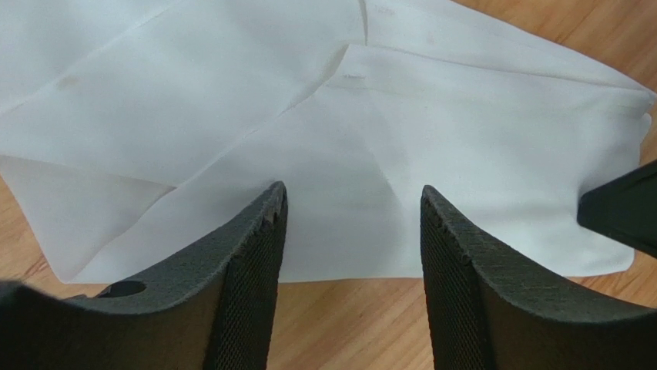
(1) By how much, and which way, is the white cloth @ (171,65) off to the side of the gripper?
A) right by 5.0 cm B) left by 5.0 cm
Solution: B) left by 5.0 cm
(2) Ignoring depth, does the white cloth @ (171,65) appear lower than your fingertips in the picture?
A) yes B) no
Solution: B) no
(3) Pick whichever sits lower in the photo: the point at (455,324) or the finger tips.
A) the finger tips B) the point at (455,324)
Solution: B) the point at (455,324)
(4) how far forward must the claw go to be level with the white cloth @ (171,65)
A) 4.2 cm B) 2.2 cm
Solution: B) 2.2 cm
